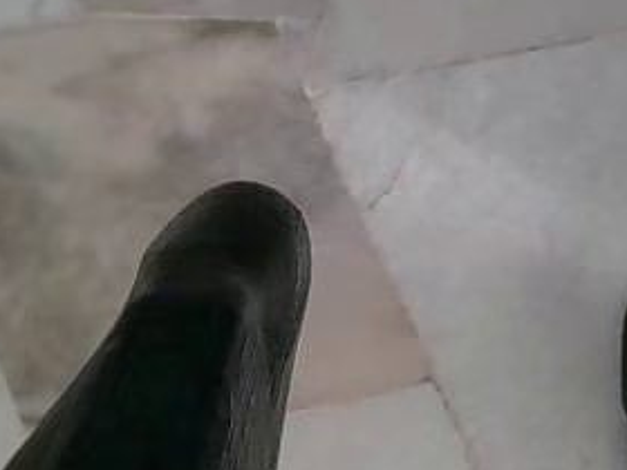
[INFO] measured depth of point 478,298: 64 cm
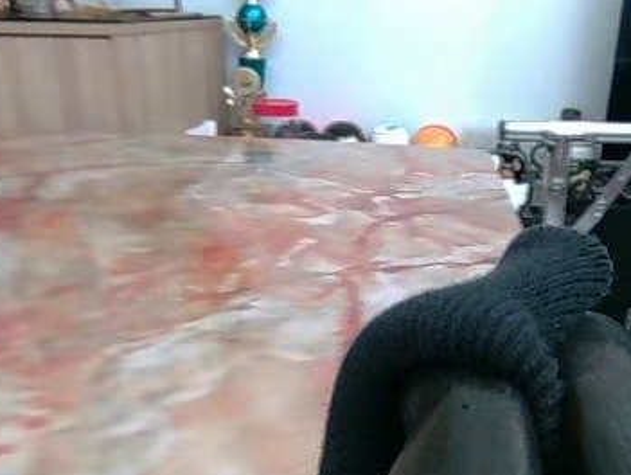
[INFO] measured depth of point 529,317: 8 cm
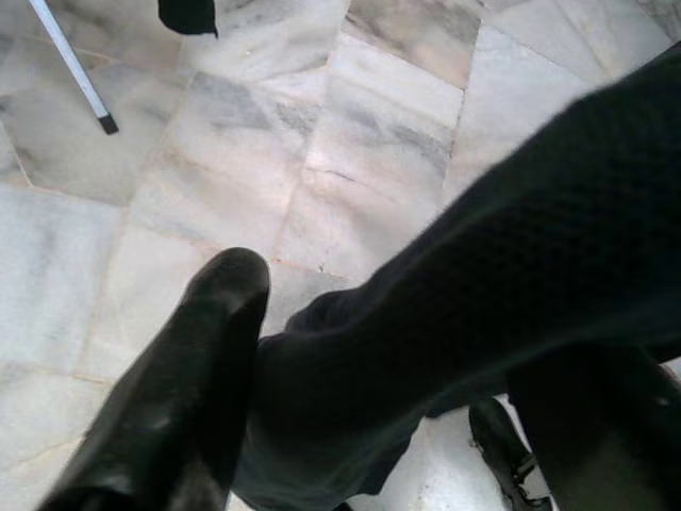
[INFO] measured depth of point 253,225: 78 cm
